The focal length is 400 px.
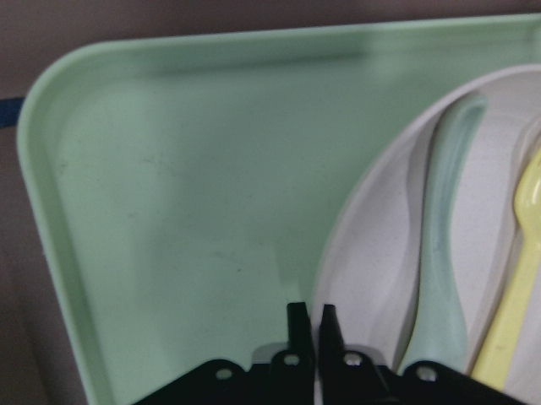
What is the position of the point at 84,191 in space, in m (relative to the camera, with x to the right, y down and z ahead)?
(-0.078, -0.004, 0.160)

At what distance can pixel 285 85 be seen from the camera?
178 mm

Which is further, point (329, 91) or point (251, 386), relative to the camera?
point (329, 91)

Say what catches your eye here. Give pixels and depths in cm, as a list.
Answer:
- spoon [439,253]: 18.3 cm
- plate [372,278]: 17.8 cm

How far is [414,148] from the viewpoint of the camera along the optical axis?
0.556 feet

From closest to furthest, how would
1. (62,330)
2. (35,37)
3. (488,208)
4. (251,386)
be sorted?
(251,386) < (35,37) < (62,330) < (488,208)

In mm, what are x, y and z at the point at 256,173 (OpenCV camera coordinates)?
(-10, -13, 182)

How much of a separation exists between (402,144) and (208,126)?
8.3 cm

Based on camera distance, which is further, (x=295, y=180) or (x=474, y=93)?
(x=295, y=180)

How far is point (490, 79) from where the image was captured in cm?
16.0

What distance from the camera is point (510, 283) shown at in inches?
8.00

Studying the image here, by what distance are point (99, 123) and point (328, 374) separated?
4.95 inches

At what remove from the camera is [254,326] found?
0.641 feet

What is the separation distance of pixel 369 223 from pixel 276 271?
5.2 centimetres

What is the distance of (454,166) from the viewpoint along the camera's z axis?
17.3 centimetres

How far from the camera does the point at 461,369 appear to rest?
20.0 centimetres

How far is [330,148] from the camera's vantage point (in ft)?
0.626

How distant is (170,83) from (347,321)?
0.128 m
